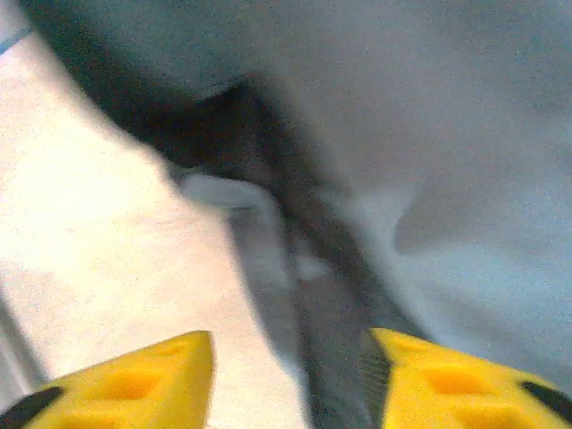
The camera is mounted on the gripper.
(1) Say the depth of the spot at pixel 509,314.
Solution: 20.1cm
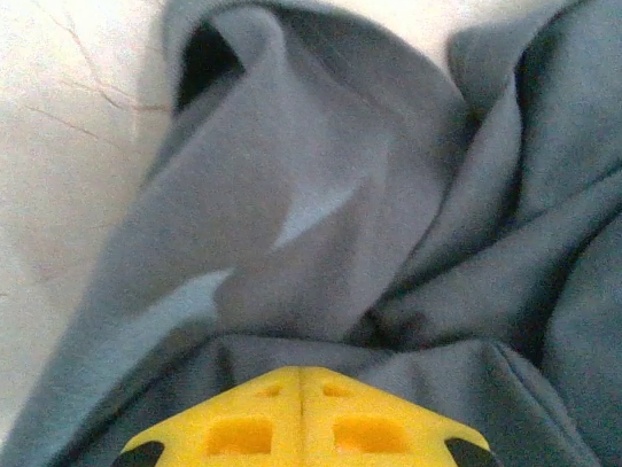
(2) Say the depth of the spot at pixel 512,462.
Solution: 9.8cm
